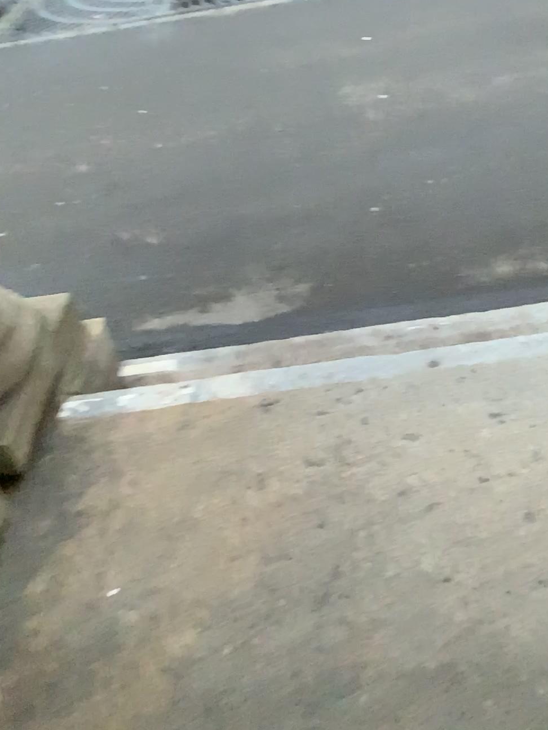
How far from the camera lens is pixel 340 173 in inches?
130

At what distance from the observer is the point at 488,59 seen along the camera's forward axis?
394 cm

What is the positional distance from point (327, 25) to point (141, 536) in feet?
12.2

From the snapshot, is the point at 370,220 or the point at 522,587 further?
the point at 370,220

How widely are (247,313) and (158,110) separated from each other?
191 cm

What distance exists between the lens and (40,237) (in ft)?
10.8

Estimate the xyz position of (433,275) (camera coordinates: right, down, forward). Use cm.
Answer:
(47, -27, 262)

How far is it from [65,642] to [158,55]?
393 cm

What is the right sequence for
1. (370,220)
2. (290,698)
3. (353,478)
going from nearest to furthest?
(290,698) → (353,478) → (370,220)

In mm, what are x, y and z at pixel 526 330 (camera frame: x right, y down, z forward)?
(605, -84, 2125)

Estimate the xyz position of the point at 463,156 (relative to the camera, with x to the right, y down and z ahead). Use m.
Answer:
(0.69, -0.76, 3.22)

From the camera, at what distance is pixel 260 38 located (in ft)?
15.6

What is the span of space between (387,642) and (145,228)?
209cm

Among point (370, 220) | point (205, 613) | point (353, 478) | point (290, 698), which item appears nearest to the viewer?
point (290, 698)

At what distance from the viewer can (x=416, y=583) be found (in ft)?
5.01

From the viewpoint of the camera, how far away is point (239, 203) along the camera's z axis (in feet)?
10.6

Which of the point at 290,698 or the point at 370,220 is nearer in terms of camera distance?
the point at 290,698

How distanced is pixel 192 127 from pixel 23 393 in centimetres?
215

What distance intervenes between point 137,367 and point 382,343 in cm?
69

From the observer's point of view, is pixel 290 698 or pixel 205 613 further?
pixel 205 613

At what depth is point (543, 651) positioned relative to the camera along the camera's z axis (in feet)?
4.52

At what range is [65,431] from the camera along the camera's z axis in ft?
6.78

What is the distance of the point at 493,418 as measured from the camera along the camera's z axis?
1.81m
